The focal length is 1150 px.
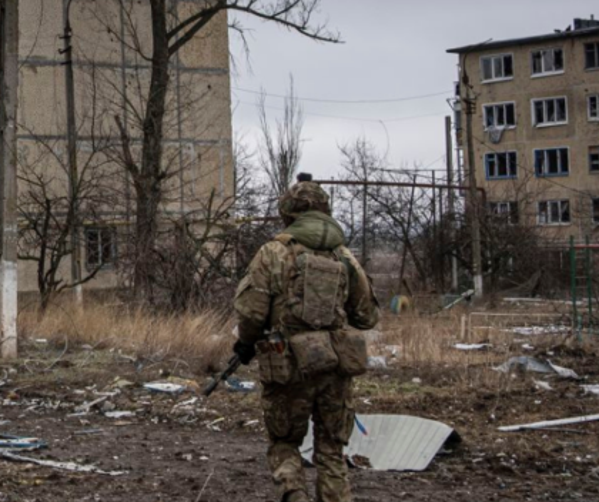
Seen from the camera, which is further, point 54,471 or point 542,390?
point 542,390

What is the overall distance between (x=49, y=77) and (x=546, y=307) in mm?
19749

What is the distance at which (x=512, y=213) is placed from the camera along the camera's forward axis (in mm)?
32831

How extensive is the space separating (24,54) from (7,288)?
25.0 m

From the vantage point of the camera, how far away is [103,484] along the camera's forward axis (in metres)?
7.71

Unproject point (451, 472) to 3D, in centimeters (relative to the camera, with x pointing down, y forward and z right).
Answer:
(159, 828, 109)

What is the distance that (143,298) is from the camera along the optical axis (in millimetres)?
18523

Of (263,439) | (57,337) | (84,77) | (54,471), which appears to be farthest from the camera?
(84,77)

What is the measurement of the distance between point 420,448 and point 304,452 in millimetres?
884

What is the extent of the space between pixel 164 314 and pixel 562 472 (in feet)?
34.2

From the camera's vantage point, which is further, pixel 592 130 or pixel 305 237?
pixel 592 130

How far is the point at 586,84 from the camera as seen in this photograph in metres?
55.0

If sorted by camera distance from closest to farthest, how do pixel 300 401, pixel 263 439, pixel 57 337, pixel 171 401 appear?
pixel 300 401 < pixel 263 439 < pixel 171 401 < pixel 57 337

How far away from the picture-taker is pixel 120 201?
2251 cm

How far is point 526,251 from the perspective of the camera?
3215 centimetres

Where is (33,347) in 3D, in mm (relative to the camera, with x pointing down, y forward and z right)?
(1336, 16012, -3691)

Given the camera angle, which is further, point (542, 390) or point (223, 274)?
point (223, 274)

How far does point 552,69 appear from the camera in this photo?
56.1 metres

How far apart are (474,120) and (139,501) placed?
5347 cm

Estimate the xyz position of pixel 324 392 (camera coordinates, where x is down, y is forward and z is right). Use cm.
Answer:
(72, 585, 13)

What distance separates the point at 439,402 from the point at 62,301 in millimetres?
11853

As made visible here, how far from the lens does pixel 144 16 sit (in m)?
40.0

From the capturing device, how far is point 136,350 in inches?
592
